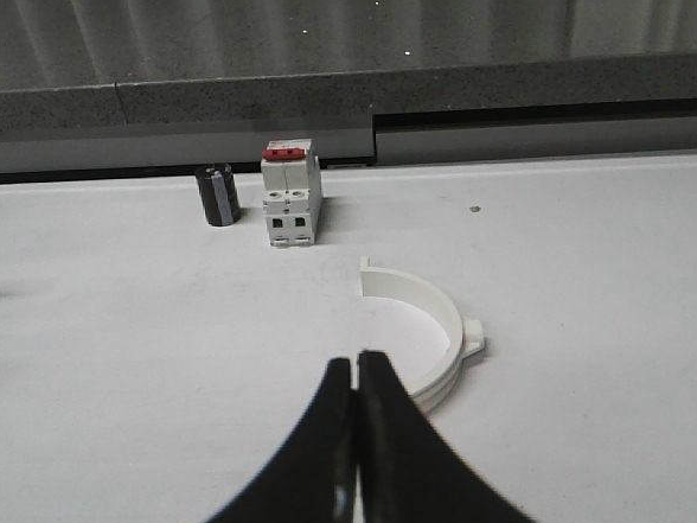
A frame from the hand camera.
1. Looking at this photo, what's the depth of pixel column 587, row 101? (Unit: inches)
19.8
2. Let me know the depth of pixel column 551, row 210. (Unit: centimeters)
47.4
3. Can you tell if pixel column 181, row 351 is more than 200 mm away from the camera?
Yes
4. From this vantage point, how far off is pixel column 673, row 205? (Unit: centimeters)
46.4
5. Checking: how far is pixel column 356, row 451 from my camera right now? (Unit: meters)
0.089
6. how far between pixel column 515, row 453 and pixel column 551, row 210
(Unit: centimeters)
24.3
